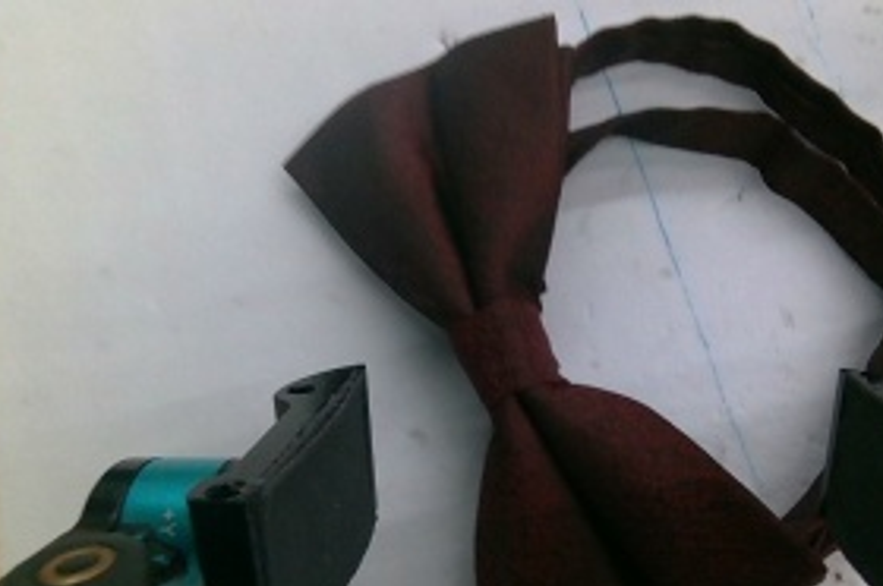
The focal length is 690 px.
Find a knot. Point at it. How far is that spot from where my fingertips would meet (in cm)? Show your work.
Where the fingertips would meet: at (595, 416), depth ≈ 11.2 cm
Knot: at (496, 338), depth ≈ 10.2 cm
Forward = object depth - fingertip depth = 10.2 - 11.2 = -1.0 cm
Right of the fingertips ≈ -1.6 cm
Down from the fingertips ≈ -1.2 cm
Distance = sqrt(forward^2 + right^2 + down^2) = sqrt((-1.0)^2 + (-1.6)^2 + (-1.2)^2) = 2.2 cm
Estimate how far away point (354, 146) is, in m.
0.113
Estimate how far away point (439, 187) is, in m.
0.108
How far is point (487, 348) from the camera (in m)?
0.103
